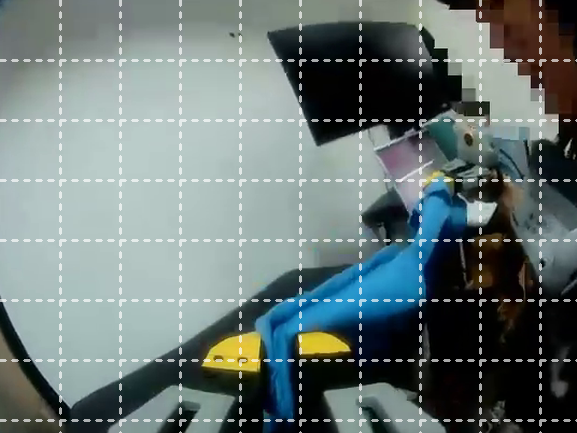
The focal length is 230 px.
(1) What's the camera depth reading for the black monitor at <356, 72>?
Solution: 22 in
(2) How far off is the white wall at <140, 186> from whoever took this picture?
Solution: 29 in
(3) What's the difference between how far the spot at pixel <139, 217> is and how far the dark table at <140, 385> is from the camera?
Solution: 10 in
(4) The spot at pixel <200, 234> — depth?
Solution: 33 in
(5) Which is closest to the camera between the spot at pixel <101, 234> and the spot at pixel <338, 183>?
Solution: The spot at pixel <101, 234>
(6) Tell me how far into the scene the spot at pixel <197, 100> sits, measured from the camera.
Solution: 37 in
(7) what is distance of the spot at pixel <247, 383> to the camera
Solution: 2 in
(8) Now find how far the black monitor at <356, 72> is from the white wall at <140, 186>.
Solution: 33 in
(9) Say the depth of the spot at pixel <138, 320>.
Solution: 25 in
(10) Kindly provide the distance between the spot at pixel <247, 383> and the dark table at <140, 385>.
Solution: 30 in
